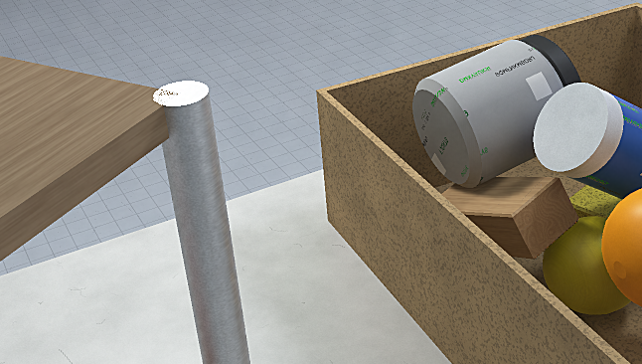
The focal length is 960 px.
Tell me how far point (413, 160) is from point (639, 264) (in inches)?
10.37

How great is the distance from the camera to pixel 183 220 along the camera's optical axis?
1.181ft

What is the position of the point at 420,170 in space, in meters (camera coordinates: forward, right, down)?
(0.807, 0.083, -0.010)

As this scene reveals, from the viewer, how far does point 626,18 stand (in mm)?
825

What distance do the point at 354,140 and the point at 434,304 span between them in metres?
0.13

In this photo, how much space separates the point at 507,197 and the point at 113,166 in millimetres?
388

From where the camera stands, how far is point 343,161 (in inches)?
28.50

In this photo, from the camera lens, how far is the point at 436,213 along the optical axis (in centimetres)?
59.7

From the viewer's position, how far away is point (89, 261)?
774mm

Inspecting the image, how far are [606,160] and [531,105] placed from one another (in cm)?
7.8

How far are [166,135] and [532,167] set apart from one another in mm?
552

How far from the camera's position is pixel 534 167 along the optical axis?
0.84m

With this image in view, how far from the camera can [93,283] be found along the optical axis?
74.7 centimetres

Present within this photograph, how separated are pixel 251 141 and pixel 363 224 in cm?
193.2

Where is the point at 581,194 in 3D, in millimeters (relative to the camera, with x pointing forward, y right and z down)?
(727, 195, 9)

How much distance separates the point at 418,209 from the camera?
620 mm

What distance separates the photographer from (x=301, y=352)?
26.04 inches

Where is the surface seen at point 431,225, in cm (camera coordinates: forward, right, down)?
(60.9, 7.0, 2.7)
